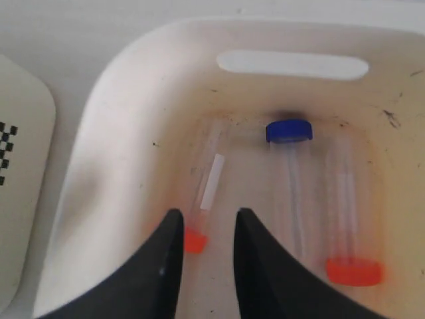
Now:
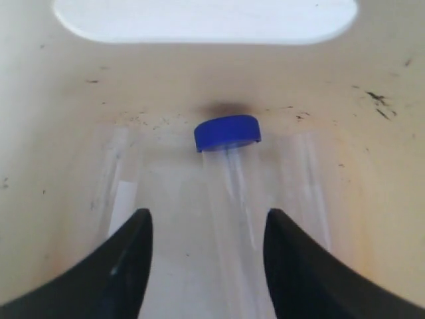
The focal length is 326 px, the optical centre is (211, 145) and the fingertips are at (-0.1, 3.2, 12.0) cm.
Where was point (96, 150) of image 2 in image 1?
[198, 135]
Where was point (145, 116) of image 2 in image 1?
[232, 115]
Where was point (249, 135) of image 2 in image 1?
[304, 134]
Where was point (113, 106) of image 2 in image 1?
[215, 105]
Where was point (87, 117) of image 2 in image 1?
[198, 112]
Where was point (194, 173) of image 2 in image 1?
[264, 157]
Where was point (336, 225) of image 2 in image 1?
[361, 205]
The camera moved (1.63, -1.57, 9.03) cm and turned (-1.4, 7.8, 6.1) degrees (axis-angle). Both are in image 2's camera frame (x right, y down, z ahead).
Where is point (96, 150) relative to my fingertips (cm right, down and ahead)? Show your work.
Same point in image 1: (198, 135)
Lens distortion: small
Corrected for the turn = (198, 135) rotated by (1.4, -7.8, -6.1) degrees = (152, 131)
Parallax in x = 152 - 96 = 56 px
Pixels from centre = 152 - 211 = -59 px
Depth = (focal length × move right - pixels from centre × move ahead) / parallax = (326 × 1.63 - (-59) × 9.03) / 56 = (531.38 - (-532.77)) / 56 = 1064.15 / 56 = 19.0 cm
Right of the camera = (x - centre x) × depth / focal length = (96 - 211) × 19.0 / 326 = -6.7 cm
Down from the camera = (y - centre y) × depth / focal length = (150 - 145) × 19.0 / 326 = 0.3 cm
Offset = (right, down, depth) - fingertips = (-6.7, 0.3, 19.0) - (-0.1, 3.2, 12.0) = (-6.6, -2.9, 7.0) cm
Between the fingers? no
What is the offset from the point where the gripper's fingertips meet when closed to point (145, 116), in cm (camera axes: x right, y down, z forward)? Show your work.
Same point in image 1: (232, 115)
Lens distortion: small
Corrected for the turn = (232, 115) rotated by (1.4, -7.8, -6.1) degrees = (184, 107)
Parallax in x = 184 - 145 = 39 px
Pixels from centre = 184 - 211 = -27 px
Depth = (focal length × move right - pixels from centre × move ahead) / parallax = (326 × 1.63 - (-27) × 9.03) / 39 = (531.38 - (-243.81)) / 39 = 775.19 / 39 = 19.9 cm
Right of the camera = (x - centre x) × depth / focal length = (145 - 211) × 19.9 / 326 = -4.0 cm
Down from the camera = (y - centre y) × depth / focal length = (116 - 145) × 19.9 / 326 = -1.8 cm
Offset = (right, down, depth) - fingertips = (-4.0, -1.8, 19.9) - (-0.1, 3.2, 12.0) = (-3.9, -5.0, 7.9) cm
Between the fingers? no
